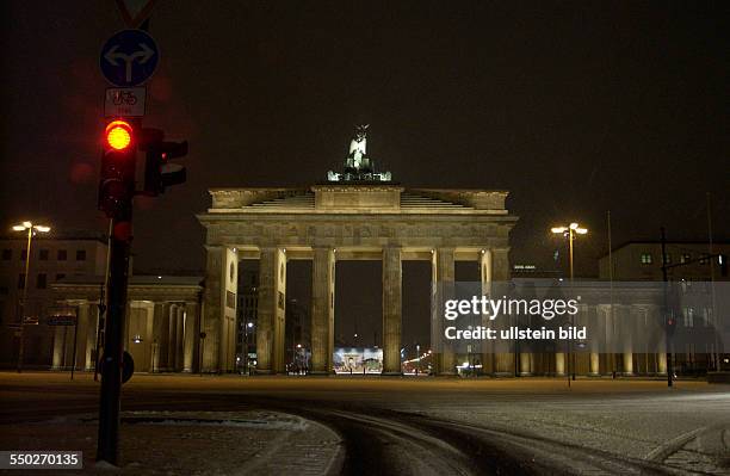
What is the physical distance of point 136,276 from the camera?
76.8 meters

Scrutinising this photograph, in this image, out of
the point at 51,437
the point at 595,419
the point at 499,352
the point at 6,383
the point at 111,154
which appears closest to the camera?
the point at 111,154

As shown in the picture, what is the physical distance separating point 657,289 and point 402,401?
57099 mm

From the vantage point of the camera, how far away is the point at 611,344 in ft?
247

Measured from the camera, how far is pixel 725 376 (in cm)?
4859

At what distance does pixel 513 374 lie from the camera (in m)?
66.6

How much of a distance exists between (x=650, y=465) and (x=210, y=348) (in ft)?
199

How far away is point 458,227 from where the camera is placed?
68875 millimetres

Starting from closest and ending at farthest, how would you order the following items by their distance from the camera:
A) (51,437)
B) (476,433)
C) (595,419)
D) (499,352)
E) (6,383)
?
(51,437) < (476,433) < (595,419) < (6,383) < (499,352)

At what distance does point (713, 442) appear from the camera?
1470 cm

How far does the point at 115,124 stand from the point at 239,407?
14620mm

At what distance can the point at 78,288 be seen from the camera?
7300 centimetres

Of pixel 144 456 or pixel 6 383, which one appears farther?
pixel 6 383

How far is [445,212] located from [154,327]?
33.3 meters

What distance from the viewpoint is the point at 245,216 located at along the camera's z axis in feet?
228

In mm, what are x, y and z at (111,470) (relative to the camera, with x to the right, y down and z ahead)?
(-3406, 3125, 9703)

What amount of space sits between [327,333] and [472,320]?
14123mm

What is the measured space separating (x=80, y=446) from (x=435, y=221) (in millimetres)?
57921

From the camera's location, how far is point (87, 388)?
35.1 m

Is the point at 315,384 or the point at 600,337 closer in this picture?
the point at 315,384

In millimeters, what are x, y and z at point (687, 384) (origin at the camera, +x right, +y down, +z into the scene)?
(22076, 10038, 49406)

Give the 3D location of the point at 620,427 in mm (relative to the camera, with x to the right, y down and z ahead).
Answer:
(6167, 4572, 17406)

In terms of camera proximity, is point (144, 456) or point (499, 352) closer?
point (144, 456)
